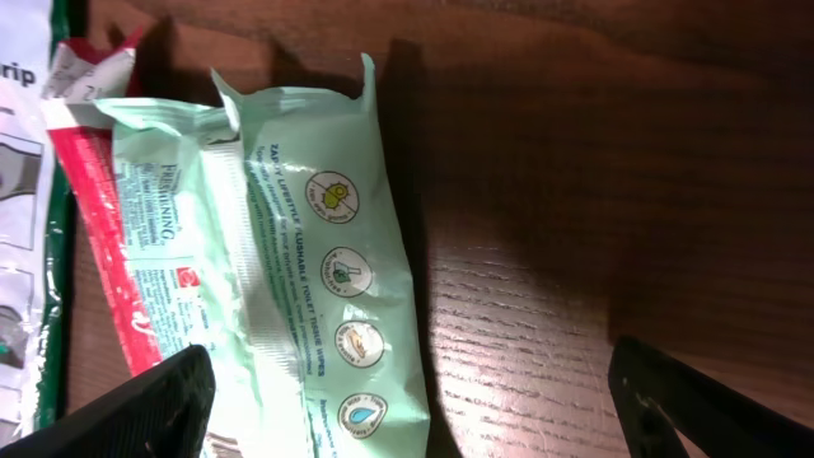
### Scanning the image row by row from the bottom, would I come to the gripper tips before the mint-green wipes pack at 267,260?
yes

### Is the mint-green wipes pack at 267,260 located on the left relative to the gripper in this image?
yes

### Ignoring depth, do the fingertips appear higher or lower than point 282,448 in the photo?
higher

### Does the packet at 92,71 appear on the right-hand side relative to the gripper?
no

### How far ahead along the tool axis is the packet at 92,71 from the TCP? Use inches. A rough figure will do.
about 2 in

